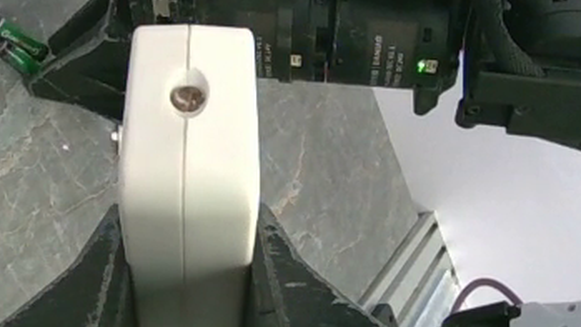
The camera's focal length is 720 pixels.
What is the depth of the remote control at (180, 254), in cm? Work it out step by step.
Real span: about 1.9 cm
Endpoints: (125, 254), (252, 254)
Span in pixels = 252 - 125 = 127 px
Depth = focal length * real span / span in pixels = 720 * 1.9 / 127 = 10.8 cm
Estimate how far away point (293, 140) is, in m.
0.61
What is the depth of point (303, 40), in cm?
31.1
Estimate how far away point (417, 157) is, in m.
0.82
